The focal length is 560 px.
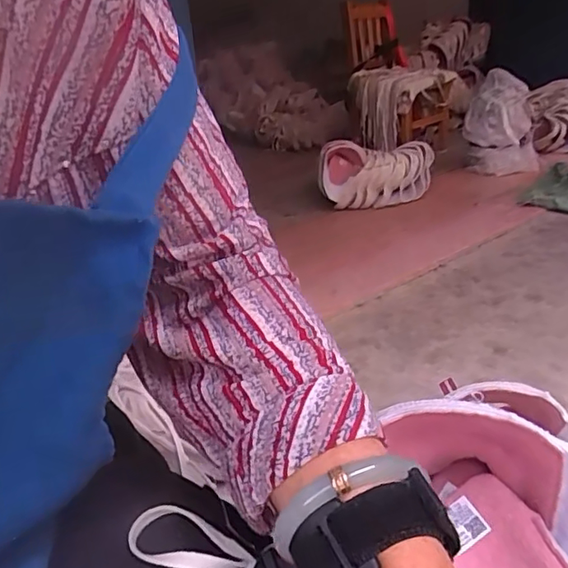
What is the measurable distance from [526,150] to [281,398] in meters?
2.11

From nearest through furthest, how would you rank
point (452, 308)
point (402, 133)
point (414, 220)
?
point (452, 308), point (414, 220), point (402, 133)

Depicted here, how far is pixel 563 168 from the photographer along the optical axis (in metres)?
1.93

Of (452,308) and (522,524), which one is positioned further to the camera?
(452,308)

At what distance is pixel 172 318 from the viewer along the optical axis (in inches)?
11.41

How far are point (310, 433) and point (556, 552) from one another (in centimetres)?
15.5

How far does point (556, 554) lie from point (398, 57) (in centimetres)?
246.1

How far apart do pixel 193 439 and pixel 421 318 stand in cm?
99.4

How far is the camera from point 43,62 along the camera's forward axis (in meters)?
0.21

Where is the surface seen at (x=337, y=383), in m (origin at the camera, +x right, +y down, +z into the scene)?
(0.023, 0.043, 0.240)

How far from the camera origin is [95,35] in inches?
8.36

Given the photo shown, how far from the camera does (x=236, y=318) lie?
267 millimetres

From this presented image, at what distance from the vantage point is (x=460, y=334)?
113.4cm

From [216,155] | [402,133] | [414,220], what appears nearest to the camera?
[216,155]

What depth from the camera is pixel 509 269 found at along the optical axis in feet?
4.79

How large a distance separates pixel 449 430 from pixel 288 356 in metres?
0.13

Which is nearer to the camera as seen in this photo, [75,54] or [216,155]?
[75,54]

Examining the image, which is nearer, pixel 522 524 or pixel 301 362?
pixel 301 362

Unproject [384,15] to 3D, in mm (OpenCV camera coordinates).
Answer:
(425, -1142, 2366)

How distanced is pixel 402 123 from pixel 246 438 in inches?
83.53

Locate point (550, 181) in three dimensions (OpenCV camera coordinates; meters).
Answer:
(0.908, -0.349, 1.899)

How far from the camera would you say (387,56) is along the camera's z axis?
2429mm

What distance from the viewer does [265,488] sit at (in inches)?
9.18
